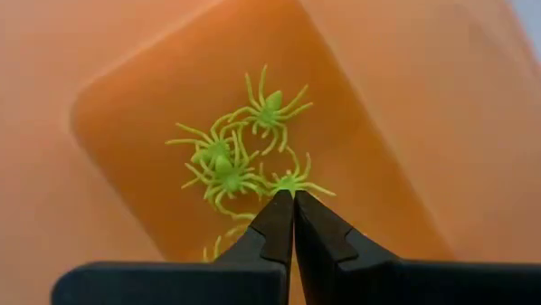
**Question:** which one is more distant the spot at (389, 214) or the spot at (11, 150)
Tell me briefly.
**Answer:** Probably the spot at (389, 214).

**Question:** So how far away from us is the spot at (348, 101) in this picture? Measure in cm. Tell me briefly.
**Answer:** That's 12.7 cm.

**Question:** So how far away from us is the spot at (342, 52) in this picture? Measure in cm. Tell me briefly.
**Answer:** The depth is 12.6 cm.

**Question:** Quick one: depth of the spot at (14, 15)? Measure in cm. Tell me briefly.
**Answer:** Roughly 10.7 cm from the viewpoint.

**Question:** How far from the spot at (389, 214) is the spot at (342, 52)? Measure in cm. Tell me briefly.
**Answer:** About 7.5 cm, straight-line.

**Question:** How far away from the viewer does the spot at (306, 35) sit? Measure in cm. Tell me briefly.
**Answer:** Roughly 12.3 cm from the viewpoint.

**Question:** So is the spot at (106, 241) further from the camera than 20 cm, would you say? Reply YES or NO.
**Answer:** NO

